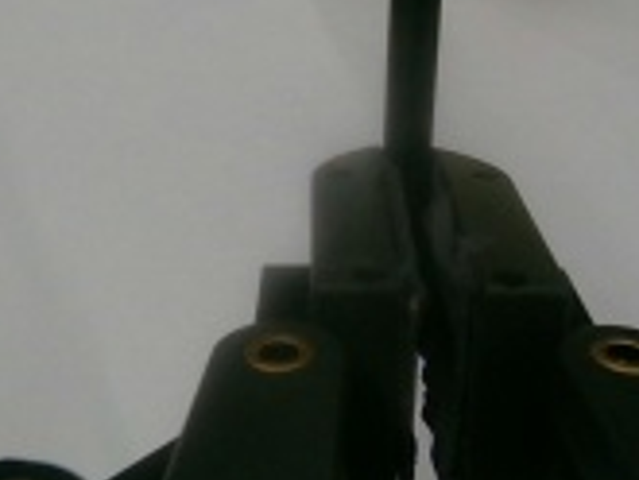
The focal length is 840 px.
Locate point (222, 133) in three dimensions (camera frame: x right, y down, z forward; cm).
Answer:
(-3.1, -3.4, 26.7)

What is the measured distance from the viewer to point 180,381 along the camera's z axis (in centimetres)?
22.6

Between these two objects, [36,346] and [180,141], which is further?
[180,141]

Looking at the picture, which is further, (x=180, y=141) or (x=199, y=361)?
(x=180, y=141)

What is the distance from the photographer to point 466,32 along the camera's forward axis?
0.292 meters

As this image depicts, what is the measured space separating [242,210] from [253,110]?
0.039m

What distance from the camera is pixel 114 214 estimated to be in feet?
0.822

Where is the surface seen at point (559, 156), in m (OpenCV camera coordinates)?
(0.076, -0.027, 0.266)

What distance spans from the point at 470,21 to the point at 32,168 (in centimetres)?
15.7

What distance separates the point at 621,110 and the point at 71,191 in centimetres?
17.8

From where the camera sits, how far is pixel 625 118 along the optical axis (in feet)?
0.900

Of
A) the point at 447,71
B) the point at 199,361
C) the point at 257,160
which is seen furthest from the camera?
the point at 447,71

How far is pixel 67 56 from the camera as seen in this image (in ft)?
0.923

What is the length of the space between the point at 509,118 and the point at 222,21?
0.104 metres

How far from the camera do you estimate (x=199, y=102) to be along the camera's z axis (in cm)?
27.3

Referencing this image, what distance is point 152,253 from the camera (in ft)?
0.802

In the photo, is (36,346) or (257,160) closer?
(36,346)

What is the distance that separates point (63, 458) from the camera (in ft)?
0.704

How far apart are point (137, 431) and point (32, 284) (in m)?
0.054

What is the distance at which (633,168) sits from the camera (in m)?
0.264

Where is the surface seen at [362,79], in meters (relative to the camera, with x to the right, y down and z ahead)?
(0.014, -0.054, 0.279)

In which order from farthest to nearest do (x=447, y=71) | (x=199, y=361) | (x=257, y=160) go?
(x=447, y=71)
(x=257, y=160)
(x=199, y=361)
